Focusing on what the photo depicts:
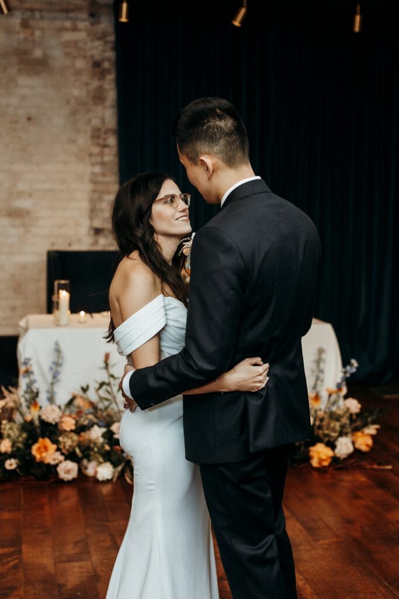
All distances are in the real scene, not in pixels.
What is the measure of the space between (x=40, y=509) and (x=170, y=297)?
1.84 meters

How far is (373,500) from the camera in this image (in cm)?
366

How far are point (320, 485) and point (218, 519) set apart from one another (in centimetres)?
208

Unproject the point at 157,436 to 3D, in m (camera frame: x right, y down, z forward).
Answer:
(-0.13, 0.41, 2.15)

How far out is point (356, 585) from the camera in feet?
9.07

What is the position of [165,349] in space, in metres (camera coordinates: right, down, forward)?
(-0.10, 0.15, 2.16)

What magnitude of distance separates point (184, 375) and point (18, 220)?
485cm

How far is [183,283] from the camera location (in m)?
2.25

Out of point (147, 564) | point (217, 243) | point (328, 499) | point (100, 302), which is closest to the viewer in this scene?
point (217, 243)

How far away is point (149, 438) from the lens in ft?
7.07

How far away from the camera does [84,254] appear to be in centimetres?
596

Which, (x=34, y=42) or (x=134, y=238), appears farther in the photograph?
(x=34, y=42)

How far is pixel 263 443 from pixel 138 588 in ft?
2.13

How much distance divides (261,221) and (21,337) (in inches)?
115

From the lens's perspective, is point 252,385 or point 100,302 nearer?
point 252,385

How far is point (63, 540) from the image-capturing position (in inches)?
125

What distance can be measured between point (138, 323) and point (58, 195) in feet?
14.8

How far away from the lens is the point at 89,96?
6.32m

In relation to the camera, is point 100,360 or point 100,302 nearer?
point 100,360

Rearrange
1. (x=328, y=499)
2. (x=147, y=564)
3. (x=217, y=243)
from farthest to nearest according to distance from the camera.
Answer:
1. (x=328, y=499)
2. (x=147, y=564)
3. (x=217, y=243)

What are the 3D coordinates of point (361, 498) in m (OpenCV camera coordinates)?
(0.83, 1.02, 3.70)

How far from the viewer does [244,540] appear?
192cm

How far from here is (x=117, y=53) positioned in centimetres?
615
